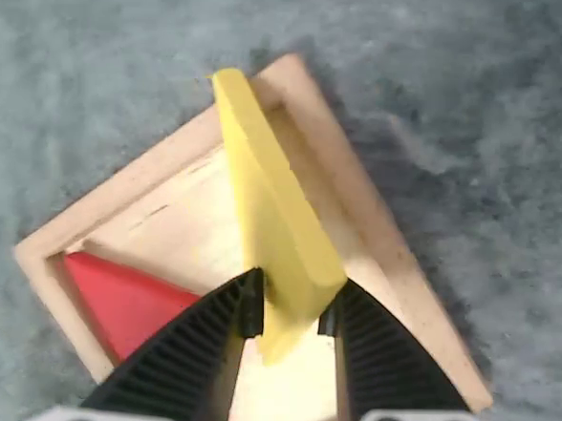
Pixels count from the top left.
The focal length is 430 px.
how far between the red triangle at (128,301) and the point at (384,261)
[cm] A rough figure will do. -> 9 centimeters
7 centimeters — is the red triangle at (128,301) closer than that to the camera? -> nope
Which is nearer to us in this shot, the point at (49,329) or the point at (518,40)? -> the point at (518,40)
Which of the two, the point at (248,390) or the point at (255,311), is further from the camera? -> the point at (248,390)
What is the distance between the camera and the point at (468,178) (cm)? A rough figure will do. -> 13 centimeters
